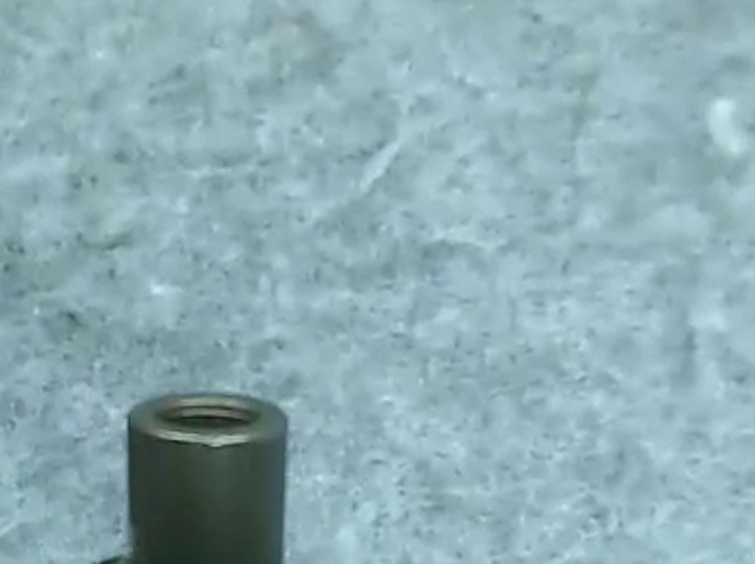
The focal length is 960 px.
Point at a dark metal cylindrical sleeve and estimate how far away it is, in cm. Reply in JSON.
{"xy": [206, 453], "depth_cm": 10.5}
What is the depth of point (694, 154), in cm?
15.3
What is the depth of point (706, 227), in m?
0.15
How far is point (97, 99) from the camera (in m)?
0.17
